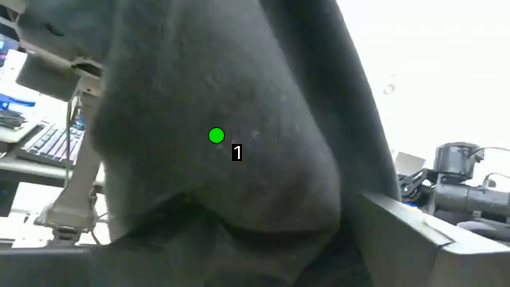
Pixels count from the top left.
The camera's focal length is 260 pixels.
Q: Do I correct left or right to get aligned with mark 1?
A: Left.
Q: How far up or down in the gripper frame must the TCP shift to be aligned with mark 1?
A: Mark 1 is 1.3 in up.
